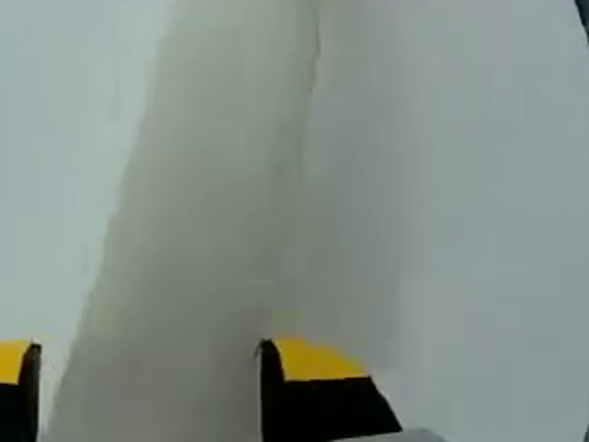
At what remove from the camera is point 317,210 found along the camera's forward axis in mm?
162

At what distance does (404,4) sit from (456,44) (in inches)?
1.30

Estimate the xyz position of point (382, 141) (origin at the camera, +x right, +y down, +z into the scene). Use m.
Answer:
(0.038, -0.031, 0.170)

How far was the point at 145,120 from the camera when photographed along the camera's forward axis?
0.16 m

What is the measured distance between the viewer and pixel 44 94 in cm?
15.0

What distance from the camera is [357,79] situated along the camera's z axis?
17.3 cm

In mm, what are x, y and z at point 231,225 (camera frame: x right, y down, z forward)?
(-24, 2, 155)

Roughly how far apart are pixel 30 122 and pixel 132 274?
0.08 meters

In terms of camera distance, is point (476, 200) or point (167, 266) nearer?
point (167, 266)

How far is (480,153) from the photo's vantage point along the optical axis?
7.00 inches

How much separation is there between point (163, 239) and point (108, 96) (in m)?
0.07

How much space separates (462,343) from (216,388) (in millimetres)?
103

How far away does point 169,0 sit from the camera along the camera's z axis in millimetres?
166

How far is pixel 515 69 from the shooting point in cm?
19.0

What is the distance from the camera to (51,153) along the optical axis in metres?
0.15

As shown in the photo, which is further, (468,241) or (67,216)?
(468,241)

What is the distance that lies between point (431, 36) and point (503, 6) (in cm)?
6.6

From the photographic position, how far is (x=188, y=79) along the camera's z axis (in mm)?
161

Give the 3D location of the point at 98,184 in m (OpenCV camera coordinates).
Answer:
(-0.077, -0.013, 0.150)

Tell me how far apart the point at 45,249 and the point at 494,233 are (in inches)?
7.53

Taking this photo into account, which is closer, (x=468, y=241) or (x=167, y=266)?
(x=167, y=266)
